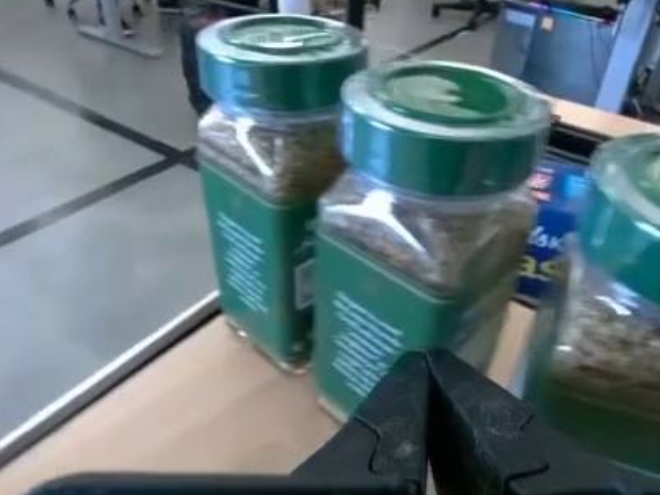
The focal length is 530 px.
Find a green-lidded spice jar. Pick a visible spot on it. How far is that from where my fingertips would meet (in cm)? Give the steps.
Where the fingertips would meet: at (420, 374), depth ≈ 11.0 cm
Green-lidded spice jar: at (427, 208), depth ≈ 11.1 cm
Ahead = object depth - fingertip depth = 11.1 - 11.0 = 0.1 cm
Right of the fingertips ≈ 0.2 cm
Down from the fingertips ≈ -3.4 cm
Total distance = √(ahead² + right² + down²) = √(0.1² + 0.2² + (-3.4)²) = 3.4 cm
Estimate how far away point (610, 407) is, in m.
0.099
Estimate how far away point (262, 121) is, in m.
0.133
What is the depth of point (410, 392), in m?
0.082
